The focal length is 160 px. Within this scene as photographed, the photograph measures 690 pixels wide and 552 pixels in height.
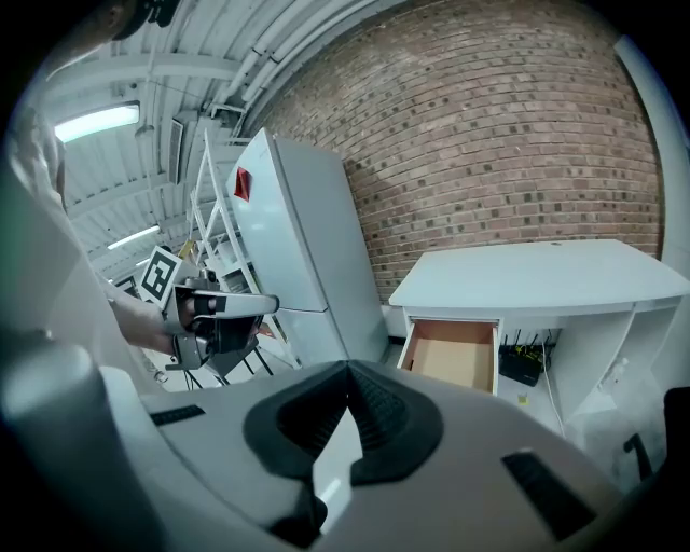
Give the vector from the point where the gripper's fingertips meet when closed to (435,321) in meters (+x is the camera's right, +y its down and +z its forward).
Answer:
(0.317, 0.105, 0.421)

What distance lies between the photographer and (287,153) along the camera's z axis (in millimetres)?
601

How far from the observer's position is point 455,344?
53.1cm

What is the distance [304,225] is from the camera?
680 mm

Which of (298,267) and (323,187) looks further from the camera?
(323,187)

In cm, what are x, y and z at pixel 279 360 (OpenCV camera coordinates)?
(-70.3, 85.8, 149.6)

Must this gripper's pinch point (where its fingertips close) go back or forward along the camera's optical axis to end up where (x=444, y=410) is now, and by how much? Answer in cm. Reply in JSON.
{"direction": "back", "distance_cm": 6.2}

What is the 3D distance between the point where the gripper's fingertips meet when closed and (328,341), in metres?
0.779

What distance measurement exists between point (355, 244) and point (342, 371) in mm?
938

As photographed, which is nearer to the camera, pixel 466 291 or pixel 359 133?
pixel 466 291

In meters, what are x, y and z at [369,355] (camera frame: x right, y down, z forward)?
(0.148, 0.539, 1.057)

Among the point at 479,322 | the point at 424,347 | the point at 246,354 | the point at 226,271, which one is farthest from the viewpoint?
the point at 226,271

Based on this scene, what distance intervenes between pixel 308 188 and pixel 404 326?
1.138 m

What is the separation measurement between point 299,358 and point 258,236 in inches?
36.82

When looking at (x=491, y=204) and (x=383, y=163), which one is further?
(x=383, y=163)

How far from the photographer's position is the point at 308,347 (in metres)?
0.984

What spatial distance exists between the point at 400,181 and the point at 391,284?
0.699 m

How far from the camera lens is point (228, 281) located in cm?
167.7

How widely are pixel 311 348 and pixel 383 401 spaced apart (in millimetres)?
1012

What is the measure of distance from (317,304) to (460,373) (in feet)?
2.080

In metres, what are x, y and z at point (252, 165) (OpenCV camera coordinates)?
(-0.435, -0.515, 0.593)

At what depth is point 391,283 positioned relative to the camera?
1.175 metres

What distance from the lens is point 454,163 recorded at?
665mm

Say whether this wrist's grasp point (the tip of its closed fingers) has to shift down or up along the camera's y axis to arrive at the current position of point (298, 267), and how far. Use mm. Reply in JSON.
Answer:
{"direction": "up", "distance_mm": 96}

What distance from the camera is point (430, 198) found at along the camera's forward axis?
2.680 feet

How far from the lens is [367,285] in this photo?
108.8cm

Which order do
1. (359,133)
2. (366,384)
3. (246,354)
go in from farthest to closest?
(246,354) → (359,133) → (366,384)
